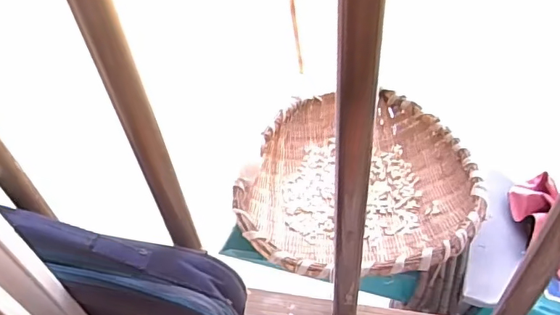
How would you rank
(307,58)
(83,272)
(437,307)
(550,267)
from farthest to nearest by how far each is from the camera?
(307,58) > (437,307) > (83,272) > (550,267)

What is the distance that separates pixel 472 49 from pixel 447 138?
0.154m

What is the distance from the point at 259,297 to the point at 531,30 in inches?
23.27

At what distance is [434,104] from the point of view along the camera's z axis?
34.84 inches

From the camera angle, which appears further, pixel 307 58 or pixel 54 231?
pixel 307 58

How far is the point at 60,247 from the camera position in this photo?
1.029 ft

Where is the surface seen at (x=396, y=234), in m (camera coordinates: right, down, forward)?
(0.196, 0.129, 0.828)

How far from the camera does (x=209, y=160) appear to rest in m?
0.840

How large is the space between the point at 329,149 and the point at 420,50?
0.251m

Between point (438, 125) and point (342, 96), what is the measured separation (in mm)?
703

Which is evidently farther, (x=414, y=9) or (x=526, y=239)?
(x=414, y=9)

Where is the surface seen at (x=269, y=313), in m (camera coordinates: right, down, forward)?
(-0.009, 0.127, 0.403)

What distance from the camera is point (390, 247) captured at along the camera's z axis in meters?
0.809

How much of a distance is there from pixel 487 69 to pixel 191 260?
651 mm

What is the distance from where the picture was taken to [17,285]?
284 millimetres

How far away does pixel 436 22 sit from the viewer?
0.862m

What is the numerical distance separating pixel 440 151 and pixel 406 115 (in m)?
0.107

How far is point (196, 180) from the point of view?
2.762 ft

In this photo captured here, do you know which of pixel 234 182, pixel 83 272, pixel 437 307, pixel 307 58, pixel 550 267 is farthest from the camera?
pixel 307 58

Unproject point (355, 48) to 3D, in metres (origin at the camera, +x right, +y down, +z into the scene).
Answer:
(0.031, -0.044, 0.200)

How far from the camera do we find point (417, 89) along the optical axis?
90.9 cm

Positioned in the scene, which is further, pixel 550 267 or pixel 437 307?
pixel 437 307

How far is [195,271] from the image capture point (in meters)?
0.322
